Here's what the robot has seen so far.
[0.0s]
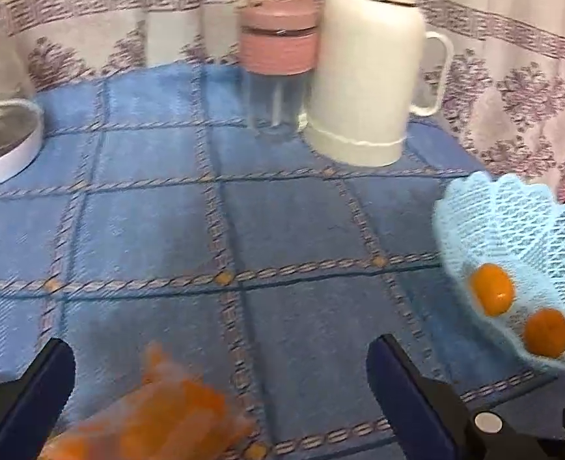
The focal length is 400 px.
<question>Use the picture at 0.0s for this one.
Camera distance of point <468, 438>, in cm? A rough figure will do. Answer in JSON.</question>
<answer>{"estimate_cm": 7}</answer>
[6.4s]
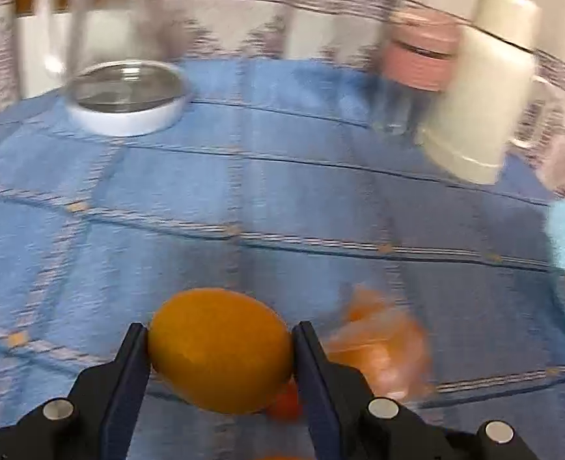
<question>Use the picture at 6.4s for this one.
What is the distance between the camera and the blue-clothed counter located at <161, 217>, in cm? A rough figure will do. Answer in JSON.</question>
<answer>{"estimate_cm": 30}</answer>
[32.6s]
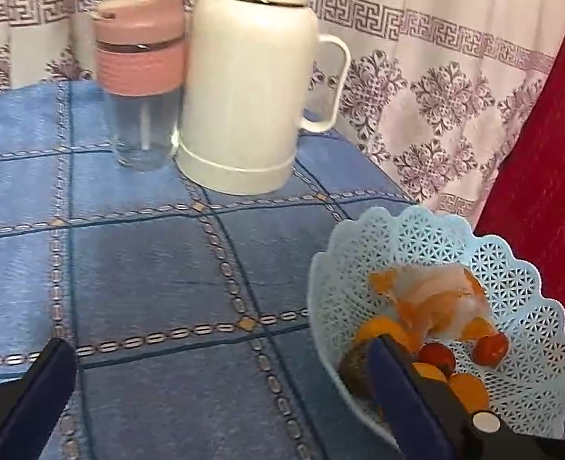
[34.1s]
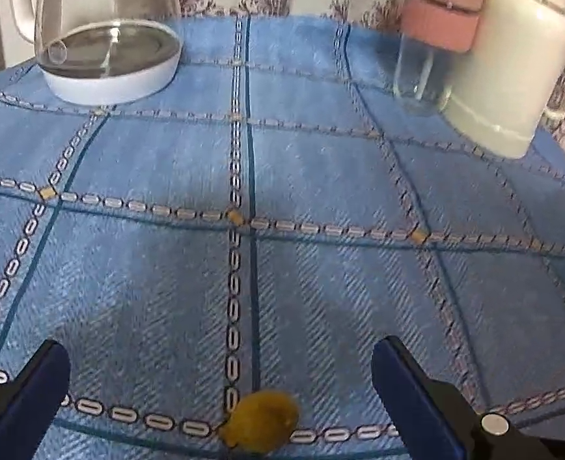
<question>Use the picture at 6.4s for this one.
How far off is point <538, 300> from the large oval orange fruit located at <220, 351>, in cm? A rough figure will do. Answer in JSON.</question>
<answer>{"estimate_cm": 33}</answer>
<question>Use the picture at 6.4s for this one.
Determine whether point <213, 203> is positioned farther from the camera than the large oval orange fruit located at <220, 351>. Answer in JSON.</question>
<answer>{"estimate": true}</answer>
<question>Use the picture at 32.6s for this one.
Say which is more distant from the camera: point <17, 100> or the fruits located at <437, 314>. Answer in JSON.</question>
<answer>{"estimate": "point <17, 100>"}</answer>
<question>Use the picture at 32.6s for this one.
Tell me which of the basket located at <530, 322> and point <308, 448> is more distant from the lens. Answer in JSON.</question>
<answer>{"estimate": "basket located at <530, 322>"}</answer>
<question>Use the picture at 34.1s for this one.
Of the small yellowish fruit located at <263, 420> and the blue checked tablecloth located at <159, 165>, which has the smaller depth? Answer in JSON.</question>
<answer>{"estimate": "small yellowish fruit"}</answer>
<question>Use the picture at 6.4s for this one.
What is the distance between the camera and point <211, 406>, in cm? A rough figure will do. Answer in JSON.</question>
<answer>{"estimate_cm": 11}</answer>
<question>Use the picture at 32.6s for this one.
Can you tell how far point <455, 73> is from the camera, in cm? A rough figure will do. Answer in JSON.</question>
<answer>{"estimate_cm": 65}</answer>
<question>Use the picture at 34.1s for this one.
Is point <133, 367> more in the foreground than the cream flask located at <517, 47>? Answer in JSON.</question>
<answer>{"estimate": true}</answer>
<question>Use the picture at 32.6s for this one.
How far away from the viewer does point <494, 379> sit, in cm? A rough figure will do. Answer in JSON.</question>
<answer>{"estimate_cm": 26}</answer>
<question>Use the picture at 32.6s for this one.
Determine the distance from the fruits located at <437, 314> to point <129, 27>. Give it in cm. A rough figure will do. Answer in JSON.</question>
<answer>{"estimate_cm": 31}</answer>
